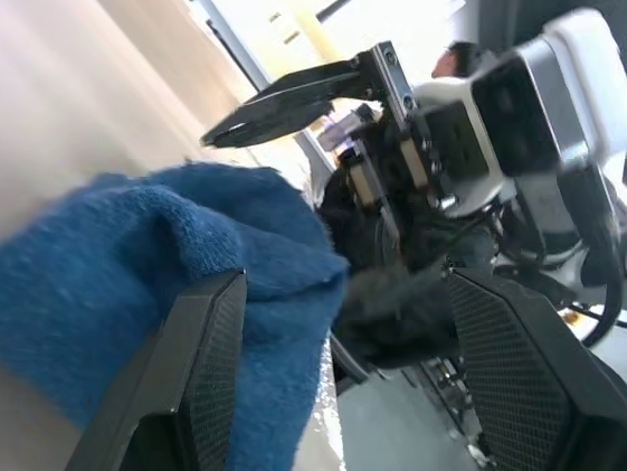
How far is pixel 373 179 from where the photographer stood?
7.84 inches

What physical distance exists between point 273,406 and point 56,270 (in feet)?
0.189

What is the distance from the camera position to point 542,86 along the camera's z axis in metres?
0.130

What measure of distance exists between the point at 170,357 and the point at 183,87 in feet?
0.930

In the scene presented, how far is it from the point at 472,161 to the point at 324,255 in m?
0.071

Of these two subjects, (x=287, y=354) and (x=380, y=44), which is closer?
(x=287, y=354)

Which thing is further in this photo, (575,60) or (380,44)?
(380,44)

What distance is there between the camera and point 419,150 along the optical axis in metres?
0.176

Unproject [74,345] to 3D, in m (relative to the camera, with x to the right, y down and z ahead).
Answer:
(-0.047, 0.022, 0.085)

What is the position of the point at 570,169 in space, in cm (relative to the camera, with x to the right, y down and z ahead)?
(7.9, -2.0, 13.7)

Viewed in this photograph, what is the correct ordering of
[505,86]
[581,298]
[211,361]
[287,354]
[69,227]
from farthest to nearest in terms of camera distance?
[581,298] > [505,86] > [287,354] > [69,227] > [211,361]

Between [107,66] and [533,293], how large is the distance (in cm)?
23.2

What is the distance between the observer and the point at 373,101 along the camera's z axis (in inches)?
7.81

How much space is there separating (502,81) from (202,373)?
133mm

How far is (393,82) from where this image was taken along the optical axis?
0.184 m

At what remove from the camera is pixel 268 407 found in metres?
0.104

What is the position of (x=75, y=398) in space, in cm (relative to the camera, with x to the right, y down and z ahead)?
(-4.7, 3.2, 8.4)

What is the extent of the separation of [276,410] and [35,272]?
0.201ft

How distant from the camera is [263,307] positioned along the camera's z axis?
0.393 feet

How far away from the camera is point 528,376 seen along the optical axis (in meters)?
0.067

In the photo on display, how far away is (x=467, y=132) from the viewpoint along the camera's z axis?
167 millimetres

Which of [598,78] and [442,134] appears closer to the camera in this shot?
[598,78]

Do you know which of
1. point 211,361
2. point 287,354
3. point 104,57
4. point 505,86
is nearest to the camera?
point 211,361
